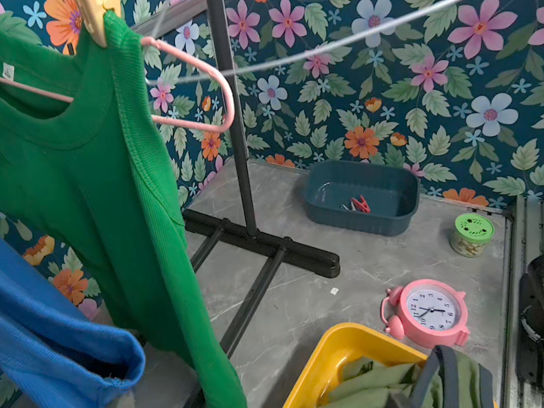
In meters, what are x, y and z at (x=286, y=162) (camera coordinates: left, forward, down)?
(-0.040, 1.085, -0.118)

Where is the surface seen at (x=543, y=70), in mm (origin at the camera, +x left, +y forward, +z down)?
(-506, 666, -231)

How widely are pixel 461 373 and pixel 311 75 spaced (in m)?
0.675

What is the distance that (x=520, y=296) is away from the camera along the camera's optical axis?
2.068 ft

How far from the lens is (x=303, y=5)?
0.791m

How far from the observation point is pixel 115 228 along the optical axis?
0.350m

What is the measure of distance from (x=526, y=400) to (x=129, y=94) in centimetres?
64.9

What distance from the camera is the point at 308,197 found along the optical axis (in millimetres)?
850

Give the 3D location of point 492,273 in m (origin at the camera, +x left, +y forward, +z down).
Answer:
(-0.430, 0.683, 0.128)

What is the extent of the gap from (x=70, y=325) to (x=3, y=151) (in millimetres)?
225

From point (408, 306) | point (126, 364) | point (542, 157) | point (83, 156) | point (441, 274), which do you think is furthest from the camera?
point (542, 157)

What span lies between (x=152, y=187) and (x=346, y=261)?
1.830ft

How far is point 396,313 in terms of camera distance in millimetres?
636

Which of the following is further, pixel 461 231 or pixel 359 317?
pixel 461 231

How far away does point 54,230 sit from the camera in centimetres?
40.3

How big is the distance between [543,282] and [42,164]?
66.9 cm

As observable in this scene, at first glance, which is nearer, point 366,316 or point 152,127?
point 152,127

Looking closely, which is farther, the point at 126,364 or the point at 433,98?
the point at 433,98

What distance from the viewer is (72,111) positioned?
0.260 meters

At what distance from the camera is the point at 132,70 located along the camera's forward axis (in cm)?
20.4

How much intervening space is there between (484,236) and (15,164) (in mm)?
758

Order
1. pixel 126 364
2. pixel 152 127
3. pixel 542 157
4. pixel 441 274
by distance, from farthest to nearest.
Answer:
1. pixel 542 157
2. pixel 441 274
3. pixel 126 364
4. pixel 152 127

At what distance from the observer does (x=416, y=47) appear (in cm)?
74.0
